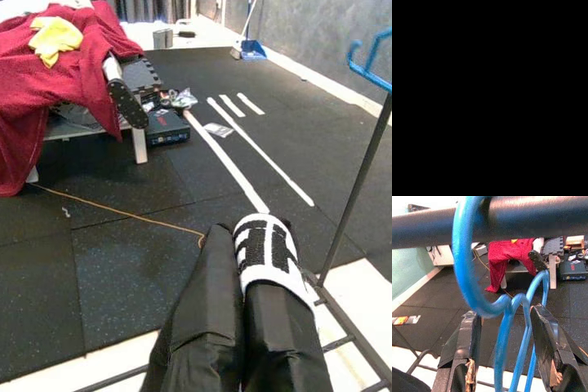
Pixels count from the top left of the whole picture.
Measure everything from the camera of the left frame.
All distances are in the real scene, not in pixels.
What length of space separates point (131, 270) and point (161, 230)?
0.606 ft

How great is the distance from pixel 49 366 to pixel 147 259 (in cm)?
38.1

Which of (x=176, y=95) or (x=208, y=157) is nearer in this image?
(x=208, y=157)

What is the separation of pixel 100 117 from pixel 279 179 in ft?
2.488

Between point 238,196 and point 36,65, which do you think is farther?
point 238,196

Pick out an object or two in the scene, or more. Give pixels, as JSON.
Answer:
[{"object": "white lettered band", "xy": [267, 249]}]

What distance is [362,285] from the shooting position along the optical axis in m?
1.014

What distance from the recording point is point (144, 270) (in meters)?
1.018

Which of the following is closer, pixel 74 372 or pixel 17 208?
pixel 74 372

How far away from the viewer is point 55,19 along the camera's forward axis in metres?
1.166

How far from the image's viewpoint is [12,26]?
4.286 ft

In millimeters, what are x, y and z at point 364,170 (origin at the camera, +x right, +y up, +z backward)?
(346, 51, -660)

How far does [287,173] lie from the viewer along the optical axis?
1429mm

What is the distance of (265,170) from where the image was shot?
143.7cm

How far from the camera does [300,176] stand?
1423 millimetres

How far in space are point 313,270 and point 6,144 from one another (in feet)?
3.551

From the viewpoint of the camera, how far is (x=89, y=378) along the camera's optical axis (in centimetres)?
78.8

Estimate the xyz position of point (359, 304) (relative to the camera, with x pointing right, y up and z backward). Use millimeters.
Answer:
(488, -323, -961)
